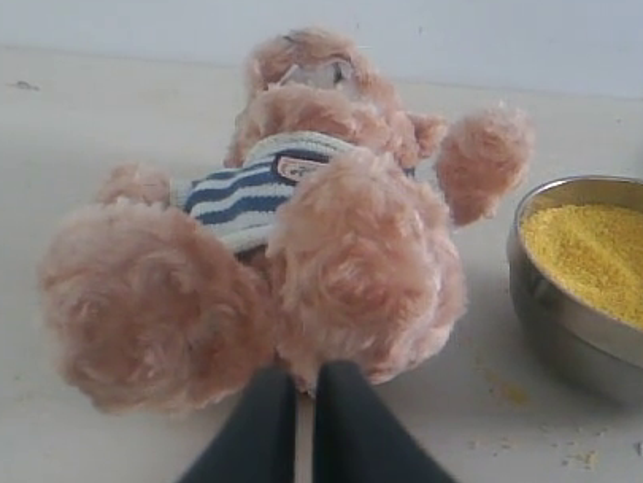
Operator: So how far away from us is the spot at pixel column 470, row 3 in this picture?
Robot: 651 millimetres
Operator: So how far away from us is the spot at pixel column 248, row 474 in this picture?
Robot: 87 millimetres
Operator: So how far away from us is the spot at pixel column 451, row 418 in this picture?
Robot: 360 millimetres
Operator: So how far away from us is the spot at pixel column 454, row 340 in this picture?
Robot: 404 millimetres
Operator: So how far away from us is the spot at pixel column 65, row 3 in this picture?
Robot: 634 millimetres
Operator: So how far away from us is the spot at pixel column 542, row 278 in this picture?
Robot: 355 millimetres
